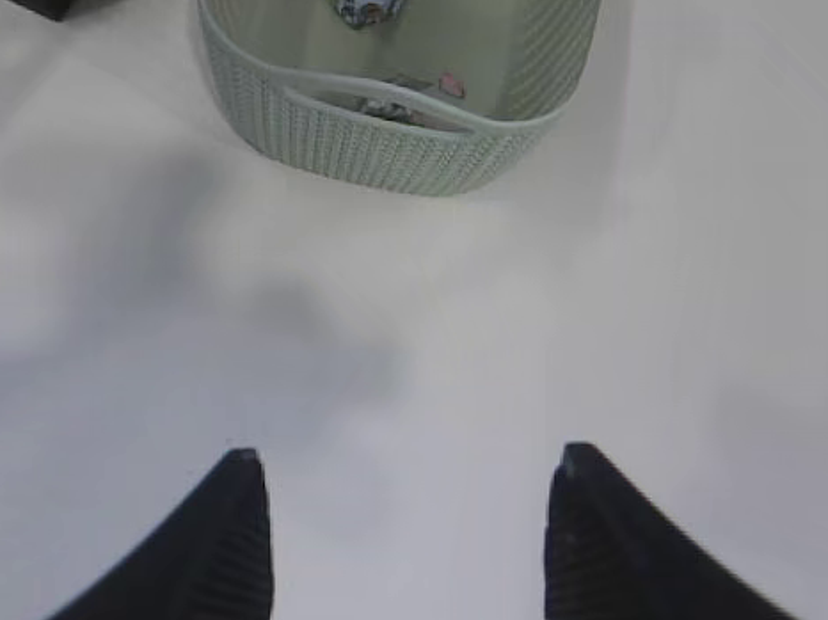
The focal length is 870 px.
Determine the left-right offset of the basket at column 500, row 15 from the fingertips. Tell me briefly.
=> 0.06 metres to the right.
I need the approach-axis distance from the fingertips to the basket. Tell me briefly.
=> 0.36 metres ahead.
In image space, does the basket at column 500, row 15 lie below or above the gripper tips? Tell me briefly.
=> In the picture, the basket at column 500, row 15 is above the gripper tips.
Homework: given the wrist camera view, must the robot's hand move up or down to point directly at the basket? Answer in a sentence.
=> Head up to aim at the basket.
